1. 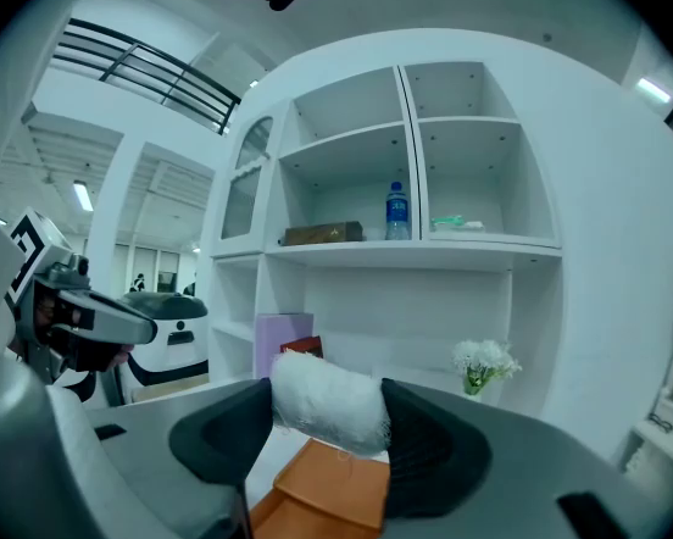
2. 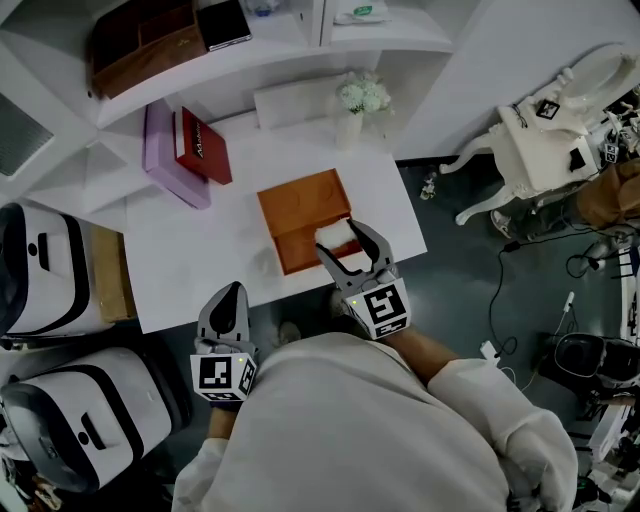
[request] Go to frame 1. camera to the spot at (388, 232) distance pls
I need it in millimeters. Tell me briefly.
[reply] It's 524 millimeters away.
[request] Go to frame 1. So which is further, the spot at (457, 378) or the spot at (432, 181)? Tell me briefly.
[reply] The spot at (432, 181), by depth.
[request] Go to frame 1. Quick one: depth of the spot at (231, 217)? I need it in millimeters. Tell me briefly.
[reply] The depth is 598 millimeters.
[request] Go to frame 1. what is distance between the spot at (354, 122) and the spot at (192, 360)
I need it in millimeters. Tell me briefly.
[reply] The distance is about 1495 millimeters.
